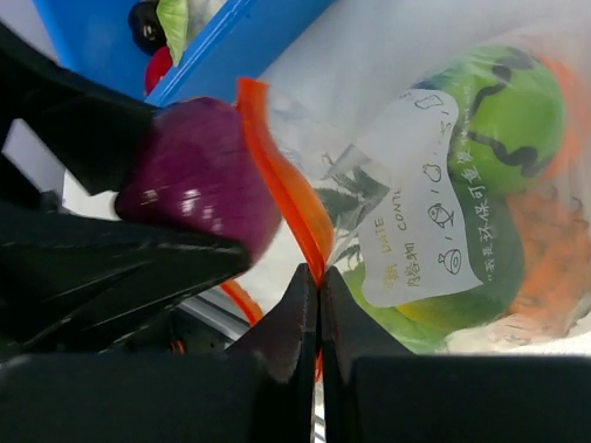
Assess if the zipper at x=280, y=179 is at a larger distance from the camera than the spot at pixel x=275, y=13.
No.
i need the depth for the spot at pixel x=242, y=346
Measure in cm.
8.6 centimetres.
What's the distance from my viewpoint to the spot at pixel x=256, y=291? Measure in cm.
51.1 centimetres.
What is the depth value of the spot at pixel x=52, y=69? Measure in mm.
200 millimetres.
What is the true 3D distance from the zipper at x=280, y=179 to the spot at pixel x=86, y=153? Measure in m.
0.125 metres.
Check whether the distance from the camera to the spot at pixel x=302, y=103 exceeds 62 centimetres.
No.
